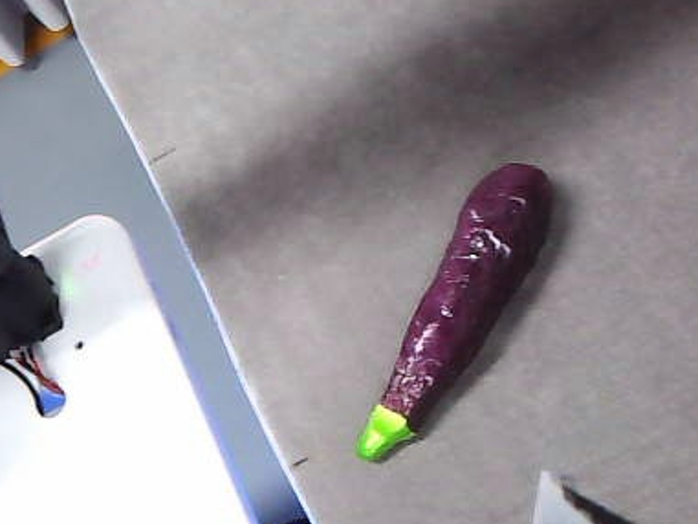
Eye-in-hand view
The gripper is over the green cap located at x=385, y=429 and must go to the eggplant located at x=502, y=218. Which way across the image should it move, right or left? -> right
If the eggplant located at x=502, y=218 were nudged slightly to the left in the image, would the gap between it and the green cap located at x=385, y=429 in the photo shrink? -> yes
